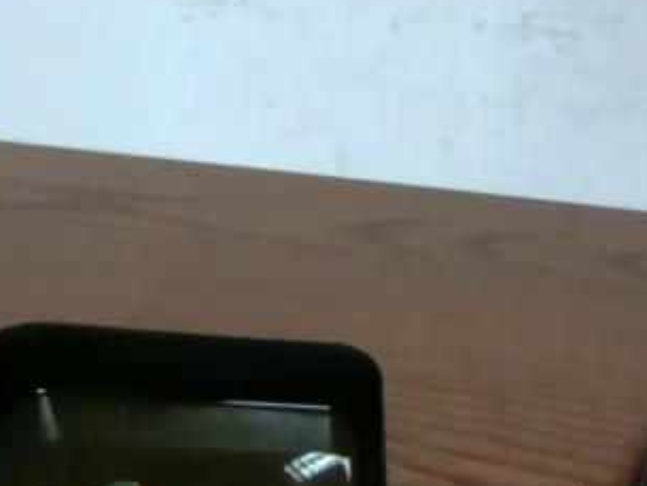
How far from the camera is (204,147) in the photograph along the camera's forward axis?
0.626 meters

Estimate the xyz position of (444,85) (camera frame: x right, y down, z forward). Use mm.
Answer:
(100, -129, 573)

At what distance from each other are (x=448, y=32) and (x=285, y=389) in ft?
1.114

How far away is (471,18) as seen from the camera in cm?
54.6

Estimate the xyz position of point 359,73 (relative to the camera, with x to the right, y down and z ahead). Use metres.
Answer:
(0.030, -0.139, 0.576)

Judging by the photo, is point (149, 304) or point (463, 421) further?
point (149, 304)

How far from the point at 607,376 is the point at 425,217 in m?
0.215

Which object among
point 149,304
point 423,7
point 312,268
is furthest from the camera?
point 423,7

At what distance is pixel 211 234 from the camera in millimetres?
517

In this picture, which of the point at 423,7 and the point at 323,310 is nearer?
the point at 323,310

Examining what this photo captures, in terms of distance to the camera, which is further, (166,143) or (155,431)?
(166,143)

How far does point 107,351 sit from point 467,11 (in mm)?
379

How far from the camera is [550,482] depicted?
1.035 feet

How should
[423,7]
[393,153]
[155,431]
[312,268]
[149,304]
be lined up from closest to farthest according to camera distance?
[155,431], [149,304], [312,268], [423,7], [393,153]

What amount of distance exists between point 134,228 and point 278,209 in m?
0.113

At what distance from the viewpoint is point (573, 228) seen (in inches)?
22.11

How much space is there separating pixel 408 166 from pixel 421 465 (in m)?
0.335

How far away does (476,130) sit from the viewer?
0.586m

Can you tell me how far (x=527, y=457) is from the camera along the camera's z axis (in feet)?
1.080

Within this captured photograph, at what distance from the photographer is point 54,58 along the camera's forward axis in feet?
1.988

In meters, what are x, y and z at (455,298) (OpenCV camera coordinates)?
(0.088, 0.037, 0.456)

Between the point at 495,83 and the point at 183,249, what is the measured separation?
284 mm

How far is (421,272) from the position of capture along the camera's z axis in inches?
19.10
